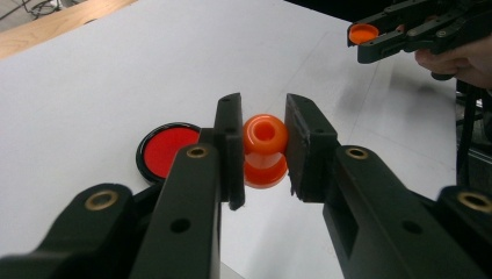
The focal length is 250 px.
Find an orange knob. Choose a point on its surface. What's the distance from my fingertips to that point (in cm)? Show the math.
Where the fingertips would meet: at (257, 128), depth ≈ 10.8 cm
Orange knob: at (263, 129), depth ≈ 10.3 cm
Forward = object depth − fingertip depth = 10.3 − 10.8 = -0.5 cm
Right of the fingertips ≈ 0.3 cm
Down from the fingertips ≈ 0.1 cm
Distance = √(forward² + right² + down²) = √((-0.5)² + 0.3² + 0.1²) = 0.6 cm
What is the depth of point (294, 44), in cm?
37.6
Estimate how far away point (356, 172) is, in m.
0.067
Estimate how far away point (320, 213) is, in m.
0.211
